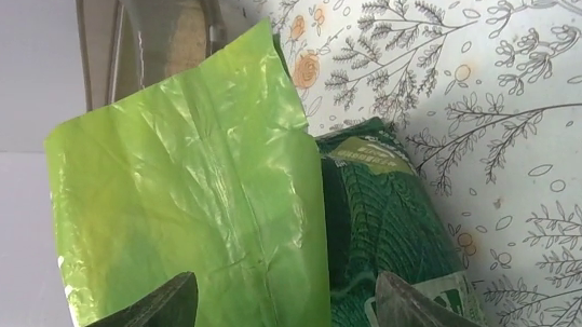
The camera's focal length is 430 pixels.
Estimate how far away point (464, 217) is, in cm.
24.1
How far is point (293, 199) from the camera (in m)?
0.163
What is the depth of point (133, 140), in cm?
18.3
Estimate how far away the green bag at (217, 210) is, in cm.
17.4
